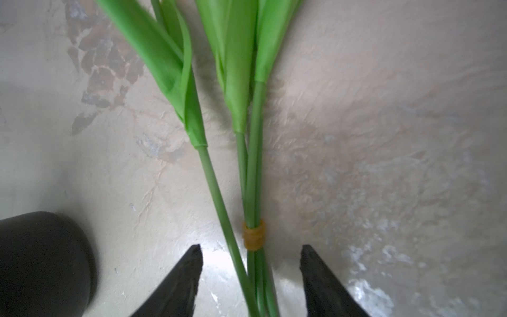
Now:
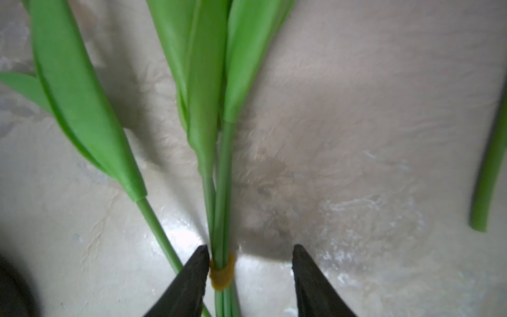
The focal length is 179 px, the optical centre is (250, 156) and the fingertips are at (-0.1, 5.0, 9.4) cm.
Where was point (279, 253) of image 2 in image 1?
[313, 221]
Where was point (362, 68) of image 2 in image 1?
[390, 24]
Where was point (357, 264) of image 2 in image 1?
[405, 234]
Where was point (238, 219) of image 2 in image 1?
[270, 185]
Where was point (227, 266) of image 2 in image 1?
[259, 227]
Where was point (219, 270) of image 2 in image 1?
[251, 228]
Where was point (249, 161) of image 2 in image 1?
[279, 127]
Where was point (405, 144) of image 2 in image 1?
[450, 94]
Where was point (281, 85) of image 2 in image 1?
[308, 53]
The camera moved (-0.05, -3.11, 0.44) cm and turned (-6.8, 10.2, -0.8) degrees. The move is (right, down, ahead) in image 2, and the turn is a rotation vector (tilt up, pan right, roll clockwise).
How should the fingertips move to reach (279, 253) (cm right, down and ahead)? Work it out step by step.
In image 1: (313, 221)
Lens distortion: small
With the camera's turn undone = (313, 221) rotated by (6.8, -10.2, 0.8) degrees = (277, 196)
Disparity in y = 196 − 253 = -57 px
Pixels from centre = 196 − 156 = 40 px
Depth = (focal length × move down − pixels from centre × move ahead) / disparity = (179 × (-3.11) − 40 × 0.44) / (-57) = (-556.69 − 17.6) / (-57) = -574.29 / (-57) = 10.1 cm
Right of the camera ≈ 1.6 cm
Down from the camera ≈ 5.2 cm
Offset = (right, down, depth) − fingertips = (1.6, 5.2, 10.1) − (-0.1, 5.0, 9.4) = (1.7, 0.2, 0.7) cm
Would the fingertips close on that exact spot? maybe
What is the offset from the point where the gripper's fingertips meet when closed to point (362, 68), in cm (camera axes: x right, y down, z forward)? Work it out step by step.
In image 1: (390, 24)
Lens distortion: small
With the camera's turn undone = (390, 24) rotated by (6.8, -10.2, 0.8) degrees = (356, 9)
Disparity in y = 9 − 68 = -59 px
Pixels from centre = 9 − 156 = -147 px
Depth = (focal length × move down − pixels from centre × move ahead) / disparity = (179 × (-3.11) − (-147) × 0.44) / (-59) = (-556.69 − (-64.68)) / (-59) = -492.01 / (-59) = 8.3 cm
Right of the camera ≈ 5.2 cm
Down from the camera ≈ -3.8 cm
Offset = (right, down, depth) − fingertips = (5.2, -3.8, 8.3) − (-0.1, 5.0, 9.4) = (5.3, -8.8, -1.1) cm
Would the fingertips close on that exact spot? no
